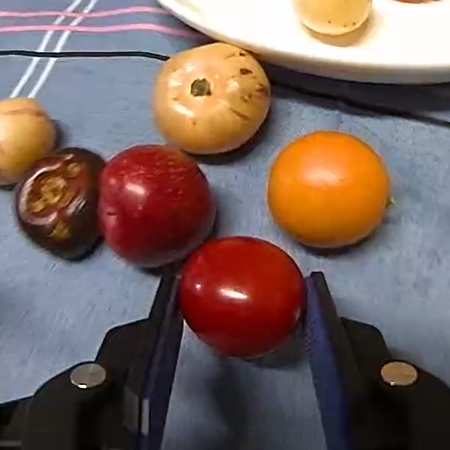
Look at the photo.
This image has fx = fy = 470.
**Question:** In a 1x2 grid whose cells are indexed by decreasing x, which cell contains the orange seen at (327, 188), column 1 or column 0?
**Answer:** column 0

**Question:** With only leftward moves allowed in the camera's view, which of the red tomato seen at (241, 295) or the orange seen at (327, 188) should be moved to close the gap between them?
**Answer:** the orange

